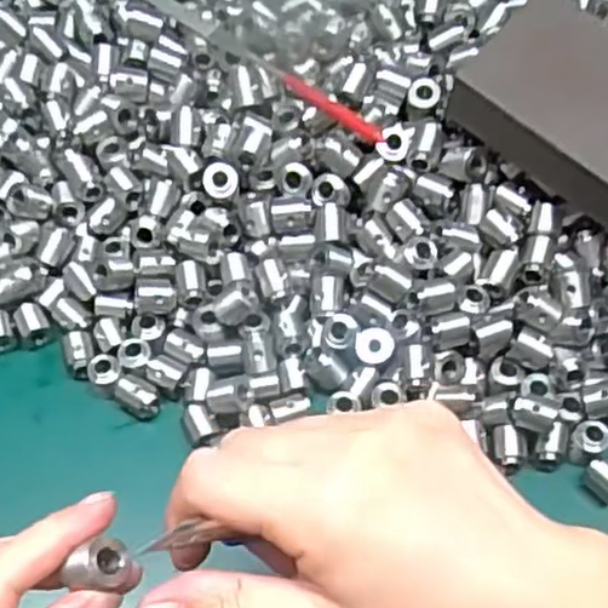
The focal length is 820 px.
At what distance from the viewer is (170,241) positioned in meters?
0.408

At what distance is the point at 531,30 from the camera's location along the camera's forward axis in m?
0.397

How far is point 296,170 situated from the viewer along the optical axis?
40.6cm

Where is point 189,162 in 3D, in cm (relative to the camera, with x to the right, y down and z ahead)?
(-5.6, -6.5, 41.6)

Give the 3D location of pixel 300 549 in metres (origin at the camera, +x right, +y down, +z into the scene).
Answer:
(-0.001, 0.069, 0.223)

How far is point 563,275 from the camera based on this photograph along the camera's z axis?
38.2 centimetres

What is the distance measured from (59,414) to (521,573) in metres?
0.240

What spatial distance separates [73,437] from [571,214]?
258 mm

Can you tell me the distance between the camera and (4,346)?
1.315 feet

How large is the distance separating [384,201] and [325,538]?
0.710ft

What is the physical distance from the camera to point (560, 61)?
395 mm

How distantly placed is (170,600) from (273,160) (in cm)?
24.8

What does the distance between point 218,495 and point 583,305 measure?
0.219 meters

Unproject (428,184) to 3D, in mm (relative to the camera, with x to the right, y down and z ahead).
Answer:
(58, -53, 408)

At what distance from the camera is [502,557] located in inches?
9.17

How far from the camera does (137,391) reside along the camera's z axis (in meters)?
0.379

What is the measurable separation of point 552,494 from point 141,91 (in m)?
0.286

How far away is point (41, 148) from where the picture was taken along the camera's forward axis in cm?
43.1
